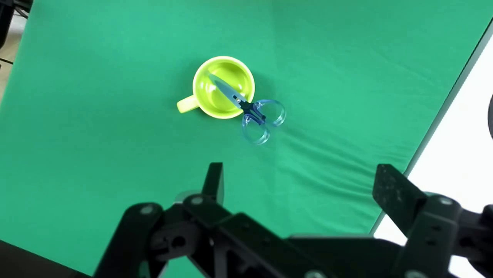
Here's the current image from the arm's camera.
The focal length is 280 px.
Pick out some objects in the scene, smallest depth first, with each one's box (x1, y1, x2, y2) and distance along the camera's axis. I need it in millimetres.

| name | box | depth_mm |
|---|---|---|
| blue scissors | [208, 73, 286, 145] | 369 |
| yellow-green cup | [177, 56, 255, 119] | 465 |

